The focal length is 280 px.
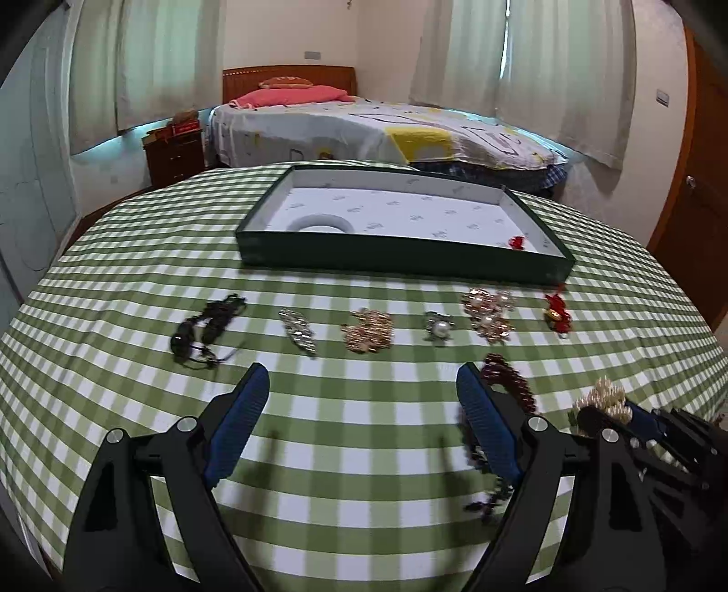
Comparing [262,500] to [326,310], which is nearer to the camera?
[262,500]

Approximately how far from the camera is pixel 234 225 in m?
0.30

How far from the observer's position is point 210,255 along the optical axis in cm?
24.9

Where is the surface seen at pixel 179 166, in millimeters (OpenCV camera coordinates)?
(-1338, -923, 1551)

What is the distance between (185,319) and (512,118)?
1.96 metres

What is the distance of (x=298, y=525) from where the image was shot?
9.3 centimetres

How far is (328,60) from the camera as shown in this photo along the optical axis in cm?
203.8

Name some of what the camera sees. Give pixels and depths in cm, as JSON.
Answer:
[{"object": "green box", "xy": [401, 262], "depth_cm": 23.2}]

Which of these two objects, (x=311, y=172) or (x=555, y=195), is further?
(x=555, y=195)

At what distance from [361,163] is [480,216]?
0.957 ft

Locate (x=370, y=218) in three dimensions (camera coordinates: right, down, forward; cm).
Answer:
(0.7, -8.7, 31.7)

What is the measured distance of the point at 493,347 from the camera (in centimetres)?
18.3

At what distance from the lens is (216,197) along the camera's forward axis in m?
0.37

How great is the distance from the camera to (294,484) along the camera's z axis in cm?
11.0

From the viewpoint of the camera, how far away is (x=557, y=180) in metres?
1.16

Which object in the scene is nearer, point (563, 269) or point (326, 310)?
point (326, 310)

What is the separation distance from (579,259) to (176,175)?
224.7 centimetres

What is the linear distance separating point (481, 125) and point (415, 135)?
997mm
